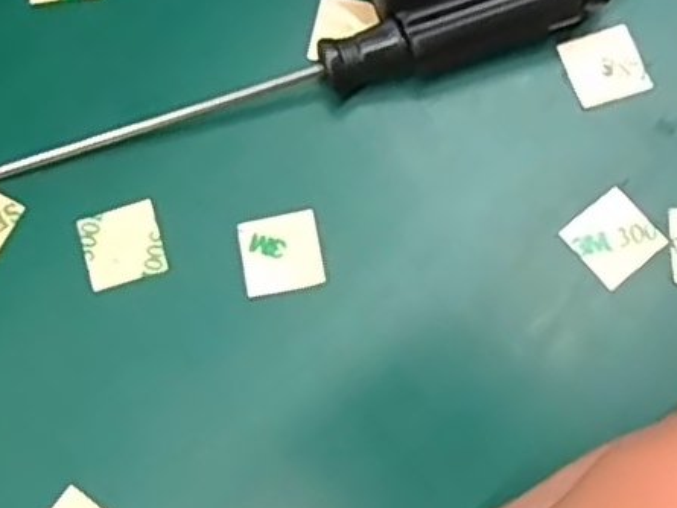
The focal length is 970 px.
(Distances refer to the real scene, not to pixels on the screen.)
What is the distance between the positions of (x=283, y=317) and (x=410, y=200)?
0.111 ft

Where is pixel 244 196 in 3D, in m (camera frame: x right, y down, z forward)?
(-0.019, -0.011, 0.195)

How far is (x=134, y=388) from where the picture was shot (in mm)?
186

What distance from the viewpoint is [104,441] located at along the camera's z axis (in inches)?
7.24

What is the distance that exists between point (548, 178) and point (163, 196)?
0.252 ft

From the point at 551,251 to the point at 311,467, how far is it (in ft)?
0.20

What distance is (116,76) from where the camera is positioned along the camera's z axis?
0.20 meters

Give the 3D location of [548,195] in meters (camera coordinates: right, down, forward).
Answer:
(0.041, -0.012, 0.190)

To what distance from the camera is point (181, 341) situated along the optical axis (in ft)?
0.61

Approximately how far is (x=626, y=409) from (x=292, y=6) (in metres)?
0.10

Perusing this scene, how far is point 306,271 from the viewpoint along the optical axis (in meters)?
0.19

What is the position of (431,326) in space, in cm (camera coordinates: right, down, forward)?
(1.8, 1.4, 18.6)

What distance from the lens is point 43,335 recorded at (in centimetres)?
19.0

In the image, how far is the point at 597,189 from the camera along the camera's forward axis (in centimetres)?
19.0

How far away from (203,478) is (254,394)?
0.70 inches

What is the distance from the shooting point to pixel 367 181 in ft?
0.63

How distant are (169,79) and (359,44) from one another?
0.133ft

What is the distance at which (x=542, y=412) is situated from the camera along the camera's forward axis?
0.18 metres
